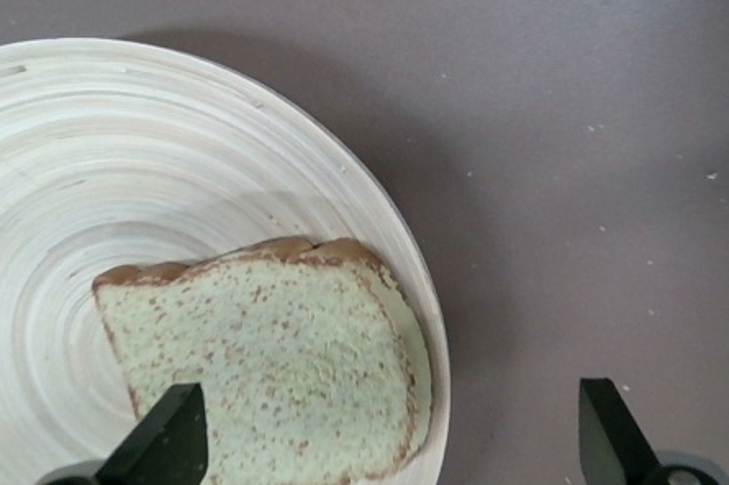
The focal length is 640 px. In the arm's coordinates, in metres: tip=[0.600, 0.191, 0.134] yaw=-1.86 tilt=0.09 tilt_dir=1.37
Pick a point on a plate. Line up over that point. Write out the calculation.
Plate: pixel (67, 159)
Where the gripper would land: (427, 278)
Offset right in the image ≈ -0.166 m
Offset up in the image ≈ 0.047 m
Image right, in the arm's axes = (cos(yaw), sin(yaw)) = (cos(-1.86), sin(-1.86)) = (-0.285, -0.958)
Image up, in the arm's axes = (-sin(yaw), cos(yaw)) = (0.958, -0.285)
Move = offset right × image right + offset up × image up = -0.166 × (-0.285, -0.958) + 0.047 × (0.958, -0.285) = (0.092, 0.146) m
New position = tip + move = (0.600, 0.191) + (0.092, 0.146) = (0.692, 0.337) m
Length of the move = √(0.092² + 0.146²) = 0.173 m
Lined up to begin with (within 0.02 m)? 0.173 ≥ 0.02, so no
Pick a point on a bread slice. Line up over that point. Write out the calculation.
Bread slice: pixel (297, 338)
Where the gripper would land: (427, 278)
Offset right in the image ≈ -0.056 m
Offset up in the image ≈ -0.027 m
Image right, in the arm's axes = (cos(yaw), sin(yaw)) = (cos(-1.86), sin(-1.86)) = (-0.285, -0.958)
Image up, in the arm's axes = (-sin(yaw), cos(yaw)) = (0.958, -0.285)
Move = offset right × image right + offset up × image up = -0.056 × (-0.285, -0.958) + (-0.027) × (0.958, -0.285) = (-0.010, 0.061) m
New position = tip + move = (0.600, 0.191) + (-0.010, 0.061) = (0.590, 0.252) m
Length of the move = √((-0.010)² + 0.061²) = 0.062 m
Lined up to begin with (within 0.02 m)? 0.062 ≥ 0.02, so no
